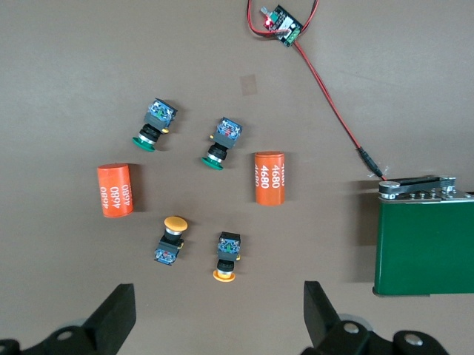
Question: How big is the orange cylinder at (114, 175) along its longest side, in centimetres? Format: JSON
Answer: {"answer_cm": 8.4}

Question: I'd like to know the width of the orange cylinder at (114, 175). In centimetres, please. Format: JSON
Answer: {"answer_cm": 4.5}

